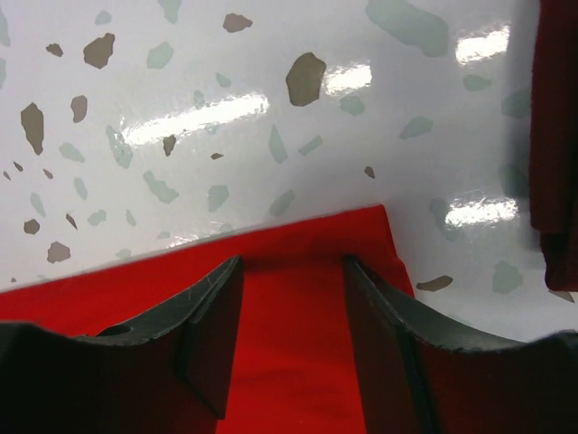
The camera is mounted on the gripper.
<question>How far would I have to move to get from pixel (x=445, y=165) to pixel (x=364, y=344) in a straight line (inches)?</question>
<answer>2.7</answer>
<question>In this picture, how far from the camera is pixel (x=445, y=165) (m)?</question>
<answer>0.128</answer>
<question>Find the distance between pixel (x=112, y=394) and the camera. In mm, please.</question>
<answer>51</answer>
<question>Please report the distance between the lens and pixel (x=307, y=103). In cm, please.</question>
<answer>13.4</answer>
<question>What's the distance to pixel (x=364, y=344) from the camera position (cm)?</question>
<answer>10.8</answer>
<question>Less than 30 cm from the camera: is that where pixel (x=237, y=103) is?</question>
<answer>Yes.</answer>
